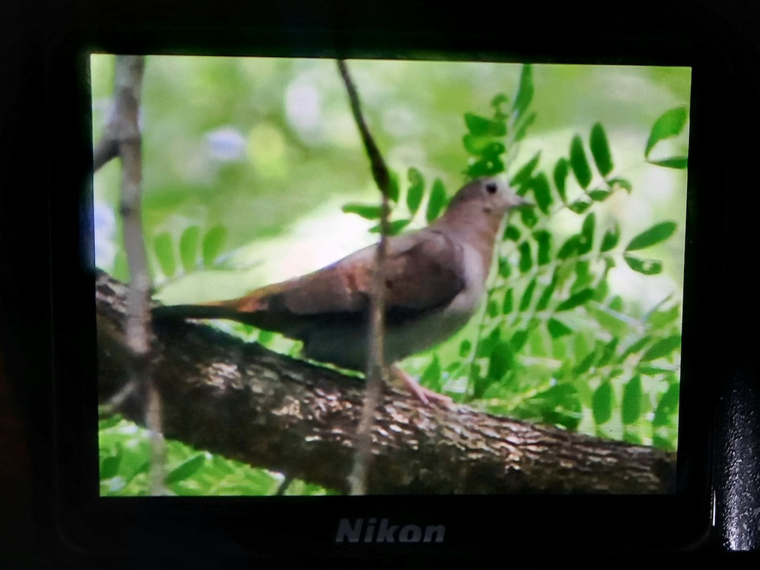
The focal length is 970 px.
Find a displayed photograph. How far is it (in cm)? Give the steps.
Location: (385, 277)
Endpoints: (98, 272), (681, 277)
Apparent size = √((681 − 98)² + (277 − 272)²) = 583 px
True size ≈ 6.0 cm
Distance = focal length × true size ÷ apparent size = 970 × 6.0 ÷ 583 = 10.0 cm
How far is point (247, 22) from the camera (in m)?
0.10
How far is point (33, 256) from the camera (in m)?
0.10
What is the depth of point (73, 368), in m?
0.10
